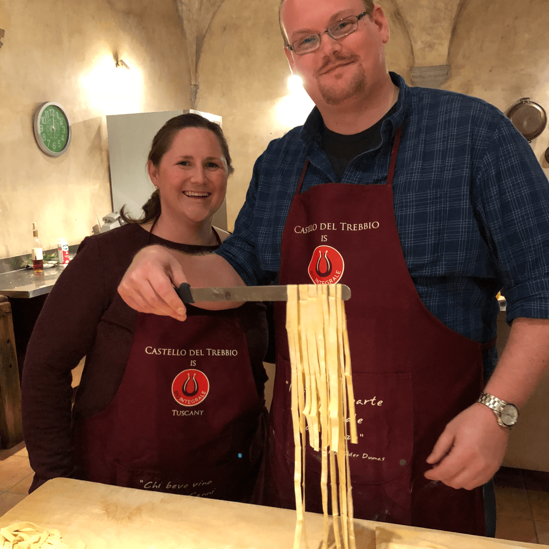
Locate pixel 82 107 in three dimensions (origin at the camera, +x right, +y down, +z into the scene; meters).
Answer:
(-1.80, -1.56, 4.43)

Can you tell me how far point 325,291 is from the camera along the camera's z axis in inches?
30.5

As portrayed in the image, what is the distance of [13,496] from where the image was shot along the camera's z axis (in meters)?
2.54

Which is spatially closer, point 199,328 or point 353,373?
point 353,373

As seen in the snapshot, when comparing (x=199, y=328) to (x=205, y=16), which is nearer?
(x=199, y=328)

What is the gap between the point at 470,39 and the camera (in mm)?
5672

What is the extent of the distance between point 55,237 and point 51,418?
10.6 ft

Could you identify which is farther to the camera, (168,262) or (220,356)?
(220,356)

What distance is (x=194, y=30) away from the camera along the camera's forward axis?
6.41 m

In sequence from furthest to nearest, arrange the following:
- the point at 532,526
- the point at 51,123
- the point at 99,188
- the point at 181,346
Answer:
the point at 99,188, the point at 51,123, the point at 532,526, the point at 181,346

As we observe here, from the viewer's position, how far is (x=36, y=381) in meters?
1.30

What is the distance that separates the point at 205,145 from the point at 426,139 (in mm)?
737

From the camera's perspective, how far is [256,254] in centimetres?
128

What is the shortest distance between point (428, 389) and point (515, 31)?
5.95 meters

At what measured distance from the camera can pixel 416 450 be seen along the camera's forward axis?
103 centimetres

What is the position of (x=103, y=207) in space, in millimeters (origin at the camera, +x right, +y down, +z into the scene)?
(-1749, -687, 4832)

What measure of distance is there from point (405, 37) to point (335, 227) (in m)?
5.82

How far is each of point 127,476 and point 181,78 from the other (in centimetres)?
613

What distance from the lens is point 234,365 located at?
4.24ft

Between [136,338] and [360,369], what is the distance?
593 mm

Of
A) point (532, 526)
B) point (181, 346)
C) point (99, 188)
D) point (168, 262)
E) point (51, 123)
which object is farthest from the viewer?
point (99, 188)

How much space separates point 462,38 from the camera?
570 cm

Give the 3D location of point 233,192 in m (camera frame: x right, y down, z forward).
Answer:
(-0.59, -1.19, 6.82)
